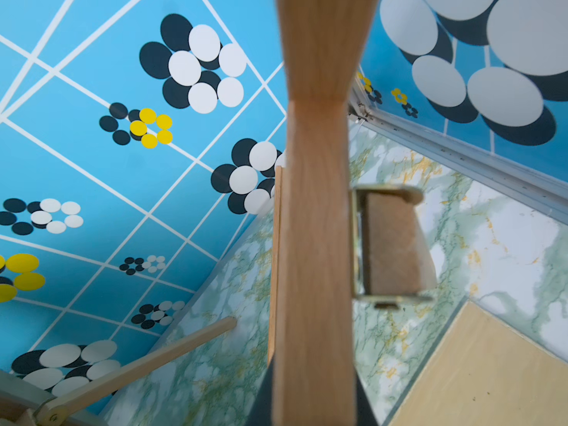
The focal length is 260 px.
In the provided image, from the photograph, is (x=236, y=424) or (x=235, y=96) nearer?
(x=236, y=424)

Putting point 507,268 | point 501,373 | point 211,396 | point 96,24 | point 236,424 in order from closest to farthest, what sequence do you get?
point 501,373 < point 507,268 < point 96,24 < point 236,424 < point 211,396

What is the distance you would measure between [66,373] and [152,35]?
576 mm

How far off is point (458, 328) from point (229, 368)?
0.322m

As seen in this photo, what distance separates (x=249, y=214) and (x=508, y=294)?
41.5 centimetres

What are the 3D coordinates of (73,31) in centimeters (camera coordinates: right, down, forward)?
(-23.4, -18.9, 30.1)

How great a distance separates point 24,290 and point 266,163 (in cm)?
41.5

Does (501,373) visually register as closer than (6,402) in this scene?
Yes

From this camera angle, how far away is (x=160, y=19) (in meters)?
0.330

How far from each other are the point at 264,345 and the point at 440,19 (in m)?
0.428

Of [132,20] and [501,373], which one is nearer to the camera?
[501,373]

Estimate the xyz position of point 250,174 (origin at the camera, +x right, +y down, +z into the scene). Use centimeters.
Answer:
(-6.1, -6.8, 49.5)

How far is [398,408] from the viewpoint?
0.864 feet

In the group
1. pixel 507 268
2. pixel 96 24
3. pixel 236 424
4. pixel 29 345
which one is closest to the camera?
pixel 507 268

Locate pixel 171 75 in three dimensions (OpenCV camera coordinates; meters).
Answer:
(-0.155, -0.177, 0.364)

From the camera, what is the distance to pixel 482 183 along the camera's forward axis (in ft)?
0.983

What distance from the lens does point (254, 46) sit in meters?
0.394

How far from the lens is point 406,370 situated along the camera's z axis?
10.68 inches

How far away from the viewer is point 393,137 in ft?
1.333

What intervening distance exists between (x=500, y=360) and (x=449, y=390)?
5.3cm

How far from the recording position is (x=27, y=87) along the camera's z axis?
30.8 centimetres

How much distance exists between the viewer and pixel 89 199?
15.46 inches

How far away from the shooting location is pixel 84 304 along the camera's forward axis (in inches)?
18.40
